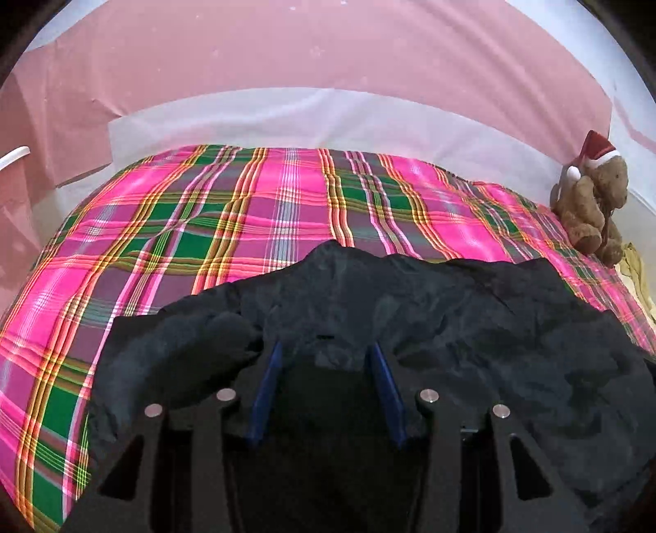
i need the depth for the point at 476,249
[1] 17.0 cm
[2] 55.6 cm
[3] 30.8 cm
[4] 9.4 cm
Answer:
3
Between the point at 172,473 and the point at 230,392, how far is it?
[1] 1.9 cm
[2] 6.8 cm
[3] 3.6 cm
Answer:
3
Report the depth value at the point at 434,190.
[1] 90.4 cm
[2] 42.8 cm
Answer:
2
Estimate the camera's range to the point at 293,159.
[1] 20.6 cm
[2] 91.7 cm
[3] 43.4 cm
[4] 193.6 cm
Answer:
3
Which object, the point at 218,193 or the point at 230,392, has more distance to the camera?
[1] the point at 230,392
[2] the point at 218,193
Answer:
2
Which is closer: the point at 128,183, the point at 172,473?
[1] the point at 128,183
[2] the point at 172,473
Answer:
2
What's the spatial distance between the point at 218,193 and the point at 293,159?
[1] 18.8 cm
[2] 13.4 cm
Answer:
1
